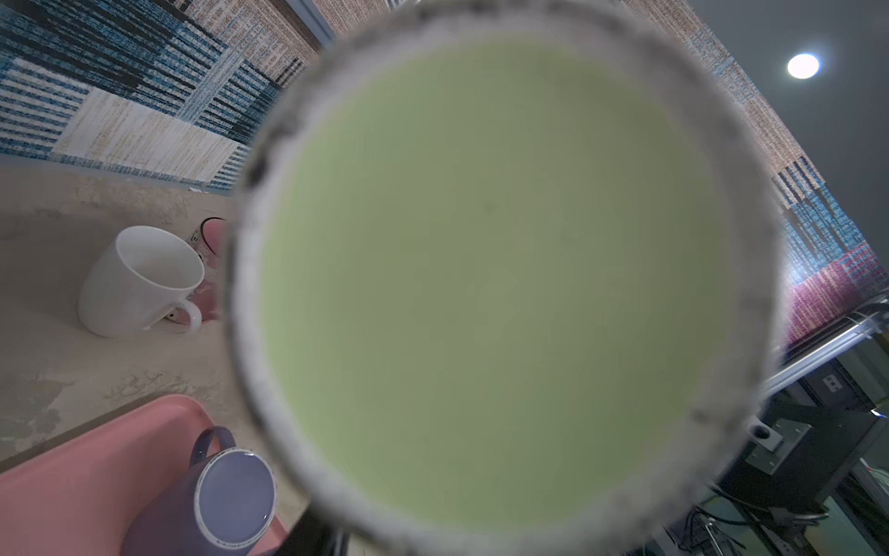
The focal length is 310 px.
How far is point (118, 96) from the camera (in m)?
0.435
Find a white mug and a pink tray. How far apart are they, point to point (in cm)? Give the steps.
White mug: at (128, 274), depth ≈ 29.9 cm
Pink tray: at (75, 495), depth ≈ 25.2 cm
Difference across the image ≈ 16.7 cm
Depth difference = 29.9 − 25.2 = 4.7 cm
Total distance = √(difference across the image² + depth difference²) = √(16.7² + 4.7²) = 17.3 cm
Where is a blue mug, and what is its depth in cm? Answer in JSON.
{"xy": [211, 516], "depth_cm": 24.4}
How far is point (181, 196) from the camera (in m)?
0.571
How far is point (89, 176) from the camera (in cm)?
44.2
